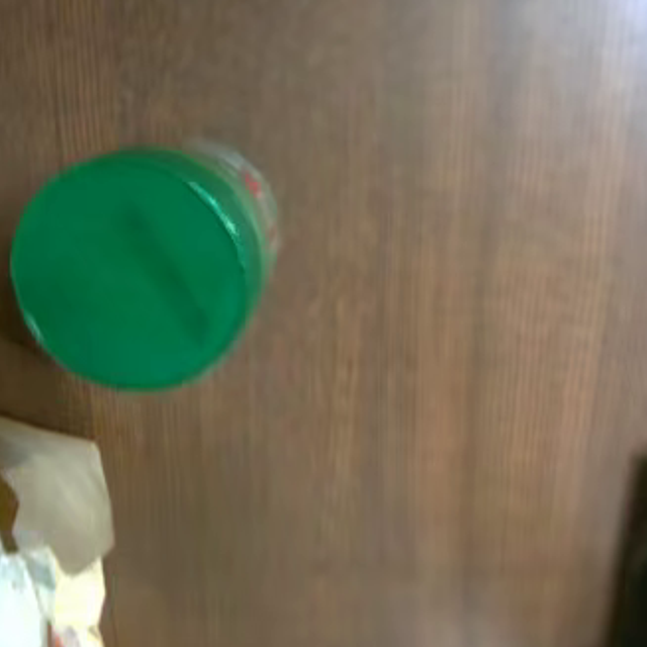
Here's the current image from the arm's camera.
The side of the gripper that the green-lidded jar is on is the left.
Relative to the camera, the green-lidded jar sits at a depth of 17.2 cm.
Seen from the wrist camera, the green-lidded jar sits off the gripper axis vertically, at 1.4 cm up.
